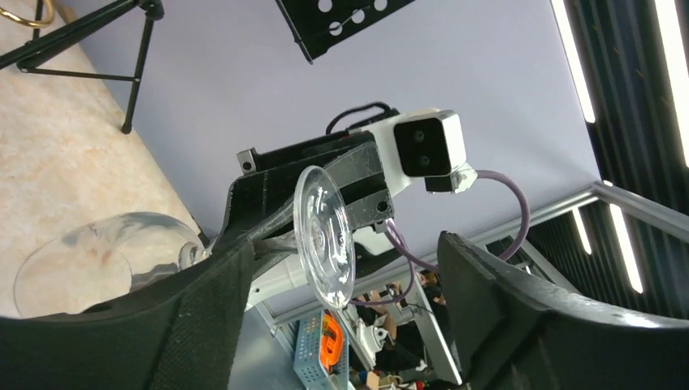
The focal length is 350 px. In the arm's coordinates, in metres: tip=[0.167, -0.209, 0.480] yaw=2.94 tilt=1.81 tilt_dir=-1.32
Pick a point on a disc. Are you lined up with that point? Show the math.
Disc: pixel (323, 237)
Spot straight below the gripper: (316, 257)
Error right in the picture ≈ 0.000 m
Error up in the picture ≈ 0.014 m
Picture right, in the arm's axes = (cos(yaw), sin(yaw)) = (cos(2.94), sin(2.94)) = (-0.980, 0.200)
Picture up, in the arm's axes = (-sin(yaw), cos(yaw)) = (-0.200, -0.980)
Move = error right · picture right + error up · picture up = 0.000 · (-0.980, 0.200) + 0.014 · (-0.200, -0.980) = (-0.003, -0.014) m
New position = tip + move = (0.167, -0.209) + (-0.003, -0.014) = (0.164, -0.223) m
Distance to move = √((-0.003)² + (-0.014)²) = 0.014 m
Lined up (within 0.02 m)? 0.014 < 0.02, so yes
